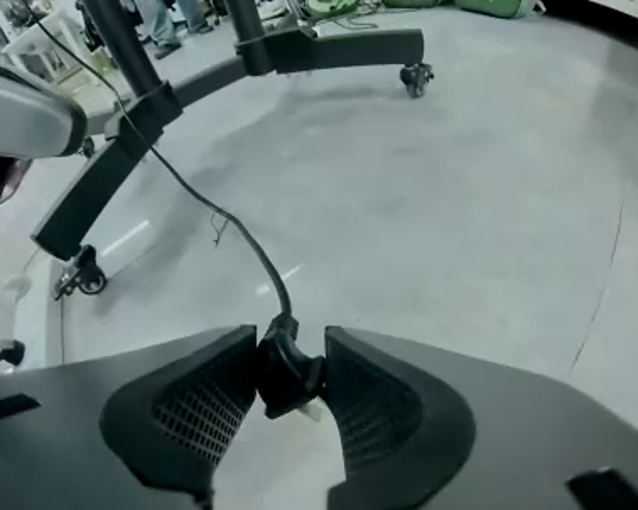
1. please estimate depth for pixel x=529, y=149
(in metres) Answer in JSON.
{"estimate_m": 0.274}
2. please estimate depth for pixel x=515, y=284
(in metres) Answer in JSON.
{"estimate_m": 0.205}
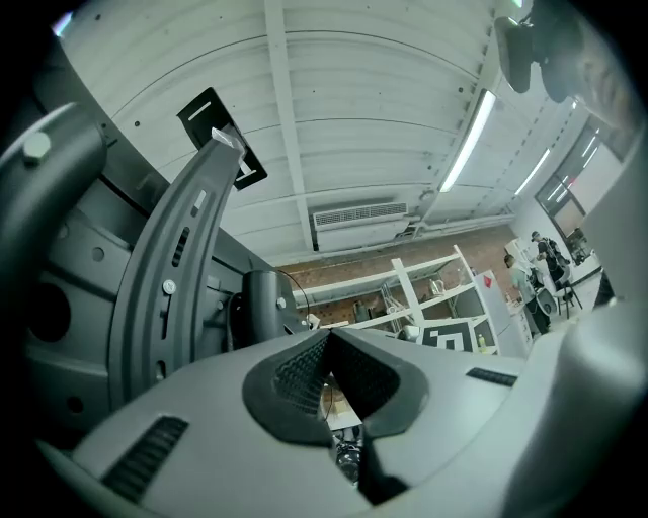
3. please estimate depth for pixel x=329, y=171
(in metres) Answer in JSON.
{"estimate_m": 1.466}
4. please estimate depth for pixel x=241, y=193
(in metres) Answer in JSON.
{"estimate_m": 1.453}
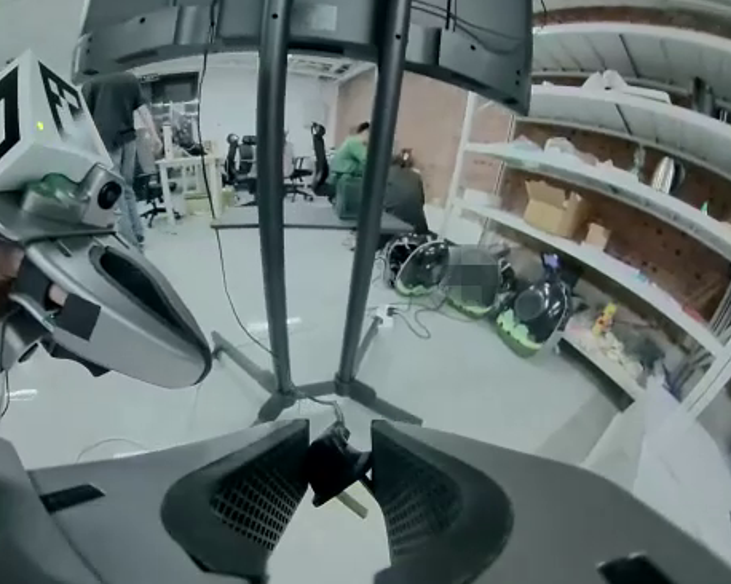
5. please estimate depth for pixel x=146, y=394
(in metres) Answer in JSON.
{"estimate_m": 0.637}
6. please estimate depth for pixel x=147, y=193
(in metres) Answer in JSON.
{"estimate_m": 2.068}
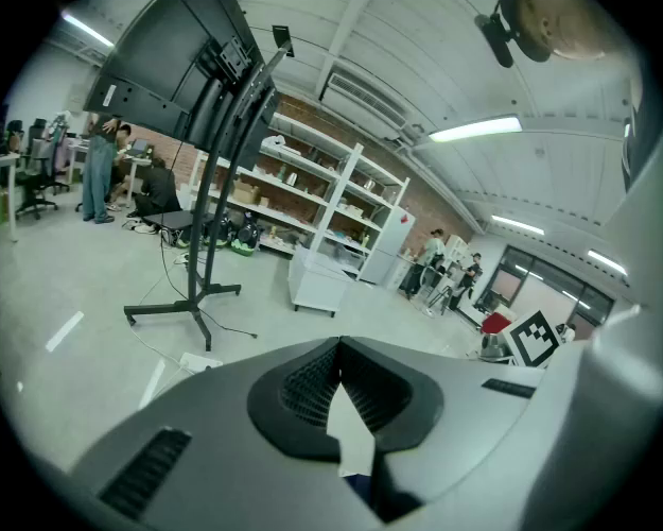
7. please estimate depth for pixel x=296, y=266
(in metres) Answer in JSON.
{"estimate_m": 1.731}
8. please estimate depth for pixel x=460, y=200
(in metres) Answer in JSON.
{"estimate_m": 3.054}
